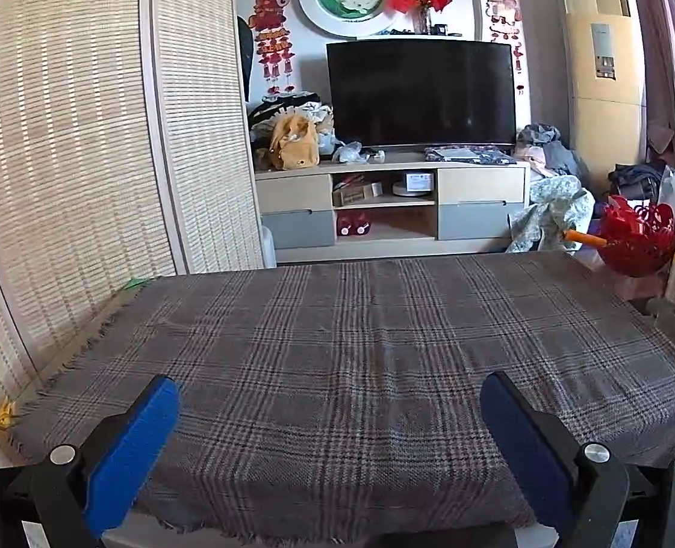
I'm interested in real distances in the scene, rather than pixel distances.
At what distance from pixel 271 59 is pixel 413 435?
2197 millimetres

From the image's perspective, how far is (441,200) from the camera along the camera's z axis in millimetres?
1694

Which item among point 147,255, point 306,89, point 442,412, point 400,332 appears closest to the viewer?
point 442,412

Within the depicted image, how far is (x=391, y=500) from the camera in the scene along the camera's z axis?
1.033 ft

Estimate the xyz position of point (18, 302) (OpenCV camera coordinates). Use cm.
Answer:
(-69.7, 6.3, 58.5)

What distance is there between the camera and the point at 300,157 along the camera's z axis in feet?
5.587

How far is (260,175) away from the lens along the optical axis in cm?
170.4

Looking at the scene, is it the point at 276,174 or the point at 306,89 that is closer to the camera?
the point at 276,174

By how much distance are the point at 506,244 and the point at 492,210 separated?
7.91 inches

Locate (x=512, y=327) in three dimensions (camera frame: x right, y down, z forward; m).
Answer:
(0.262, 0.080, 0.509)

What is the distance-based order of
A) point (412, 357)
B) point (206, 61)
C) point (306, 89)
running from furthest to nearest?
point (306, 89)
point (206, 61)
point (412, 357)

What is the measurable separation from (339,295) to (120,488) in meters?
0.592

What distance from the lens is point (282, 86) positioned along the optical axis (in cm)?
200.0

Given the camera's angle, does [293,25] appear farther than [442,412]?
Yes

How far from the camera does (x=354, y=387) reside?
1.424 feet

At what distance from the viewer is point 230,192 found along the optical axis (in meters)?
1.154

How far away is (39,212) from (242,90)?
82.4 cm

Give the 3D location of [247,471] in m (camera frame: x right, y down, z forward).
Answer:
(-0.089, 0.196, 0.322)

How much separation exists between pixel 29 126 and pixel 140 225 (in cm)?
38.0

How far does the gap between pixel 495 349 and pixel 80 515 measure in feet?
1.638

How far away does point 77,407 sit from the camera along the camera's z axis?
39.7 centimetres

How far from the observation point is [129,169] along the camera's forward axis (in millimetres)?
755

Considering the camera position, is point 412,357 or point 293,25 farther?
point 293,25
